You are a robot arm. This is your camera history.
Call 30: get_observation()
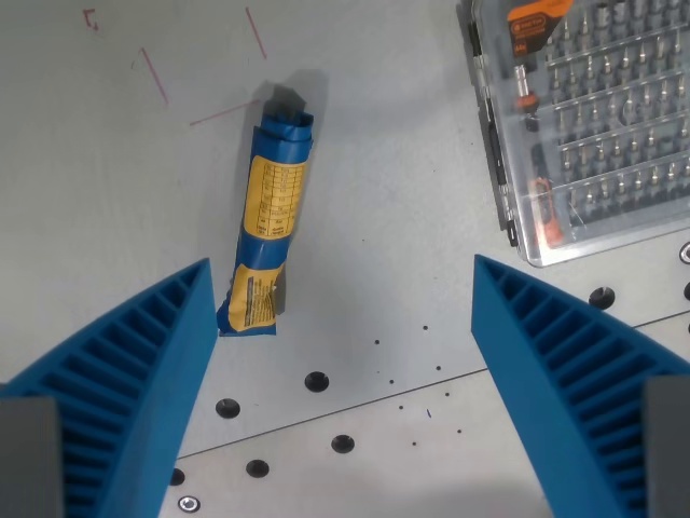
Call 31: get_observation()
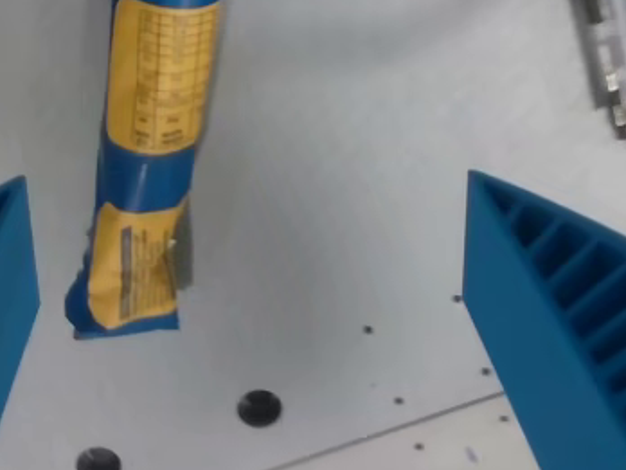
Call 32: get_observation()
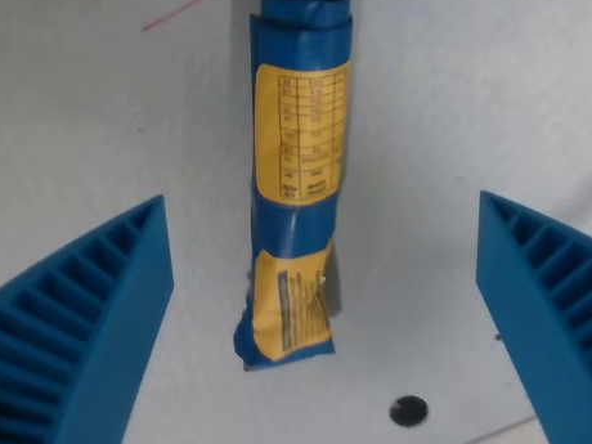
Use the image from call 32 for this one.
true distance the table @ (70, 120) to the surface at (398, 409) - 192 mm
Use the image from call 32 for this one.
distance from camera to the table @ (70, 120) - 297 mm
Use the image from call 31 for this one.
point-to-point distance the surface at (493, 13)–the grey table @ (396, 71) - 37 mm
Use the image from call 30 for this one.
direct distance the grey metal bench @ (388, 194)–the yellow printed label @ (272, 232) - 82 mm
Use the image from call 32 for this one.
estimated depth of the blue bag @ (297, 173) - 268 mm
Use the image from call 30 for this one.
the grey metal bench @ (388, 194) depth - 423 mm
